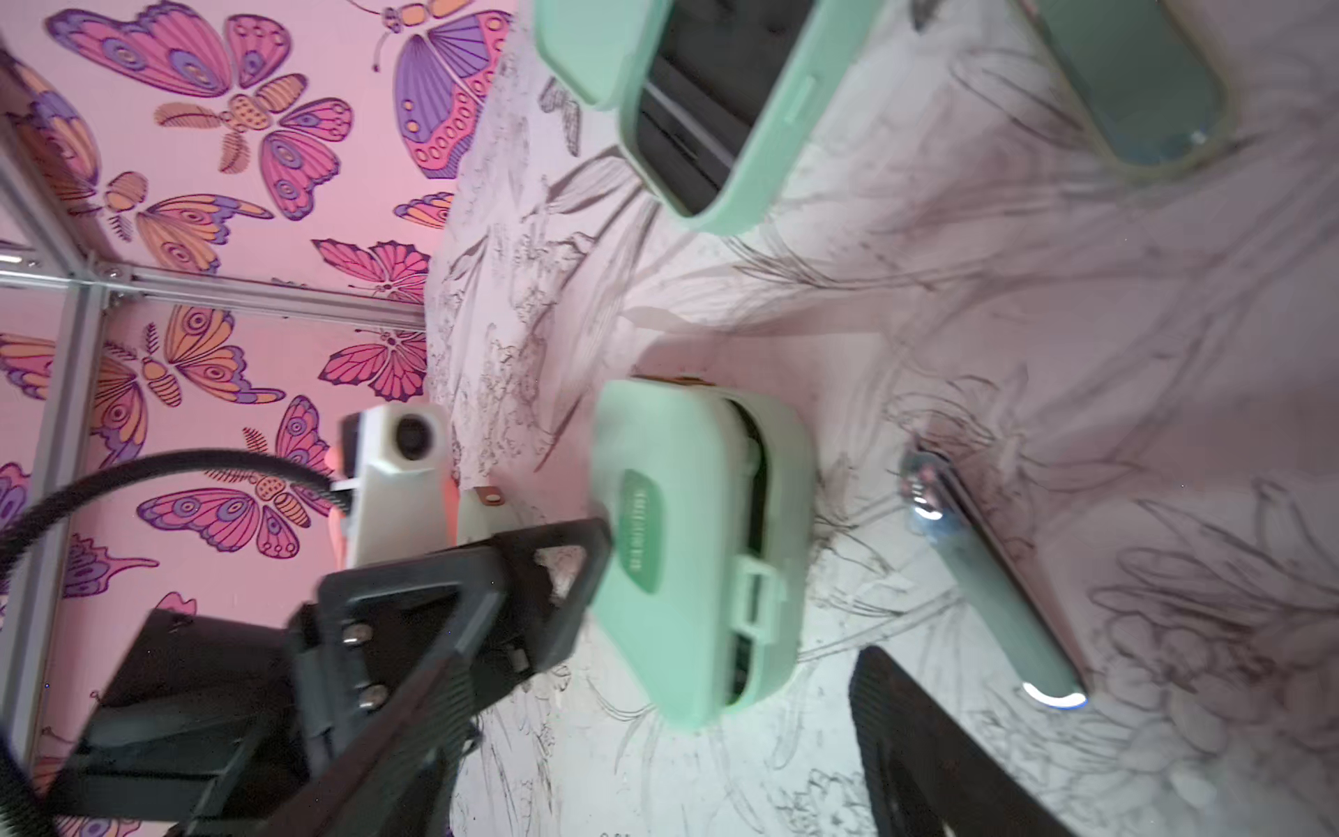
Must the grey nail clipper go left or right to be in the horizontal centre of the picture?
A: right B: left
B
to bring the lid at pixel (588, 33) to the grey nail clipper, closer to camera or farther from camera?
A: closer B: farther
A
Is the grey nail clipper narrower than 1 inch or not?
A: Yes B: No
A
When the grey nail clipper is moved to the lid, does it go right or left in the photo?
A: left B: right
A
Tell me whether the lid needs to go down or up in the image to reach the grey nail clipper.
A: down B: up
A
